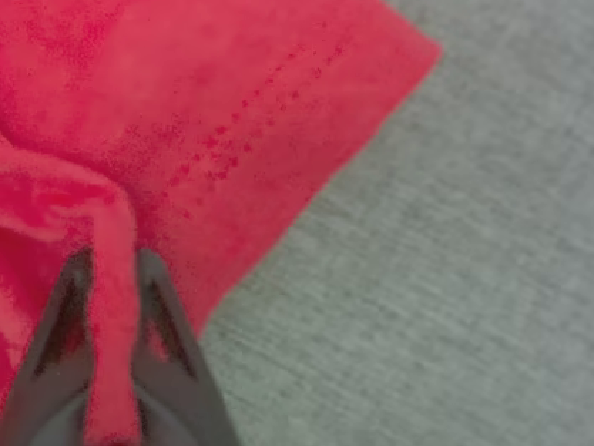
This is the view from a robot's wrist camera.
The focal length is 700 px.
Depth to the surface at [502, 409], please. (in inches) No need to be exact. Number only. 5
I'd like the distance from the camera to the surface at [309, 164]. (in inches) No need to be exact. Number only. 5
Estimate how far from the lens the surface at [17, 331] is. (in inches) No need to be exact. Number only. 4
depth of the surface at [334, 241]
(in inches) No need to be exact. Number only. 5
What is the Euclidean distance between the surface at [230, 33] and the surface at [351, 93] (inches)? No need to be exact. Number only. 1
